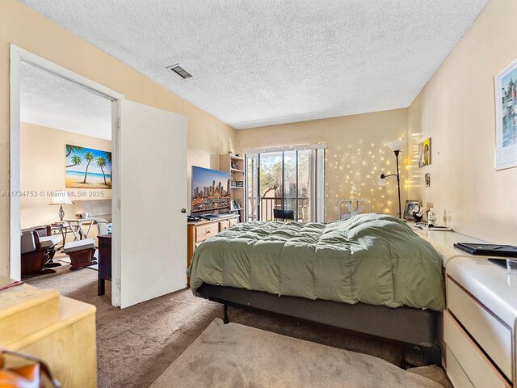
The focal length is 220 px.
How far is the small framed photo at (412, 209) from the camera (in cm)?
312.1
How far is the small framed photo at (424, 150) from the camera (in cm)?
293.1
